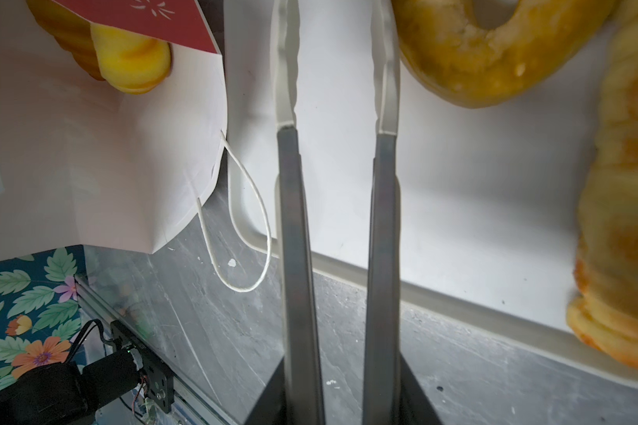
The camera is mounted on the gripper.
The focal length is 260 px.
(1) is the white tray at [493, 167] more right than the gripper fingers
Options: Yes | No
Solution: Yes
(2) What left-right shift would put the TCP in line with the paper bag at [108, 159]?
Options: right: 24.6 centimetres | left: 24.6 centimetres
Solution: left: 24.6 centimetres
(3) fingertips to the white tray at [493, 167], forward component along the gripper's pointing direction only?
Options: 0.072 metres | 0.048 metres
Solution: 0.072 metres
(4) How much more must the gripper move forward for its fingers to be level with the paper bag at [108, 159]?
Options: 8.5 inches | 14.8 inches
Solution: 8.5 inches
